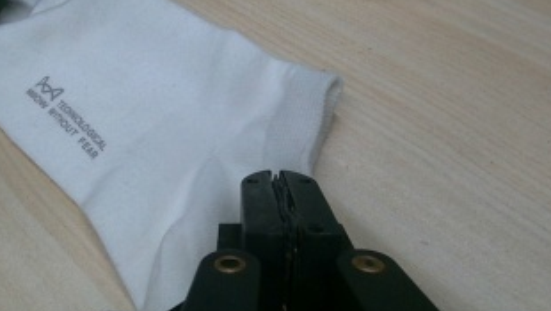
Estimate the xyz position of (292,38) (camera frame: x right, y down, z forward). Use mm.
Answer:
(6, -44, 148)

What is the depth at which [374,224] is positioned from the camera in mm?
116

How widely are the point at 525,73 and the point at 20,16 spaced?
7.66 inches

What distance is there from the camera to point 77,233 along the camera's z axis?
0.12 meters

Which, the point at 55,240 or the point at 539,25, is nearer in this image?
the point at 55,240

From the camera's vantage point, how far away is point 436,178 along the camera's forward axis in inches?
4.79

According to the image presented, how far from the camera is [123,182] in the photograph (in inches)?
4.86

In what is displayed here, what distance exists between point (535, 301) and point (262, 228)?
81 millimetres

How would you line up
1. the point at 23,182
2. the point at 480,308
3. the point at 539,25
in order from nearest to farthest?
the point at 480,308 → the point at 23,182 → the point at 539,25

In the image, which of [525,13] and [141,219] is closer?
[141,219]

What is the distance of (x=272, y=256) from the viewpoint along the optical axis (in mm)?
75

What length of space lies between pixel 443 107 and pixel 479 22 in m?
0.04

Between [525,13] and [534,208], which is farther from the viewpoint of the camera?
[525,13]

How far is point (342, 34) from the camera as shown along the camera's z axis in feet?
0.48

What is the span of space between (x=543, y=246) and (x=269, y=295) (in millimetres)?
83

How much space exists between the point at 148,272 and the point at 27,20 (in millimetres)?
121

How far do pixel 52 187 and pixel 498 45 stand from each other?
6.35 inches

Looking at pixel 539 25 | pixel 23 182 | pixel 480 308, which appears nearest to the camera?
pixel 480 308

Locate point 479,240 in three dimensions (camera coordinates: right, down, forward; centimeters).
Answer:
(5.7, 2.4, 11.3)

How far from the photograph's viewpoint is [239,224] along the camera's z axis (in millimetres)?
86

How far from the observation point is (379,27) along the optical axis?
0.487 feet

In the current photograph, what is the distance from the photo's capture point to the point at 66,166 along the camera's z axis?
0.418 ft

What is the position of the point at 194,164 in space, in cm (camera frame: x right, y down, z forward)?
(-2.6, 0.3, 12.4)
